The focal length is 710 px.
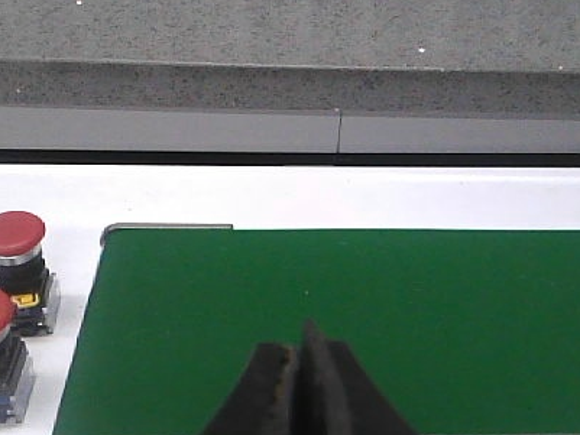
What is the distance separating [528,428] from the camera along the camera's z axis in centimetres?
33.1

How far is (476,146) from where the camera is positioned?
61.4 centimetres

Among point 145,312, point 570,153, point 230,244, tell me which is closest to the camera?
point 145,312

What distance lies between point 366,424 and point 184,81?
1.633 ft

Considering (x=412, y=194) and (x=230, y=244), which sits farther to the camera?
(x=412, y=194)

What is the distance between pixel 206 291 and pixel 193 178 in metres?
0.215

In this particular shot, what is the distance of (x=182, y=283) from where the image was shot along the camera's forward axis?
398mm

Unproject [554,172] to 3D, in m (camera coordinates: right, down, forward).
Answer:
(0.229, -0.039, 0.614)

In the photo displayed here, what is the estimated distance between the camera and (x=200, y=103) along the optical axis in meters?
0.573

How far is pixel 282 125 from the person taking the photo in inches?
23.34

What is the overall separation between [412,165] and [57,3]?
0.340 metres

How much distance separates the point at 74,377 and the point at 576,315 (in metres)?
0.266

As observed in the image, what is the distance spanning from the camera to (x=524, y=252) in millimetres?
428

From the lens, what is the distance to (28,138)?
597 millimetres

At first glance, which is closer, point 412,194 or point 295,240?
point 295,240

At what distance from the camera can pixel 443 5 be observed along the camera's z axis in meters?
0.652

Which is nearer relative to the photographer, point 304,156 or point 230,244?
point 230,244

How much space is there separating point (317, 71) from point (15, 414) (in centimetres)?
32.4

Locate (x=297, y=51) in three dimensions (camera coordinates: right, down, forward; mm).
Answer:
(6, -133, 570)

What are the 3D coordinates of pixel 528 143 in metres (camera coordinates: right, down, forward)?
(0.206, -0.064, 0.613)

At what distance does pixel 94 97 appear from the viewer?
569mm

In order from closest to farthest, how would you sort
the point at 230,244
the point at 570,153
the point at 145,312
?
the point at 145,312 < the point at 230,244 < the point at 570,153

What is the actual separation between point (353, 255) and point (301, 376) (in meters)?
0.305
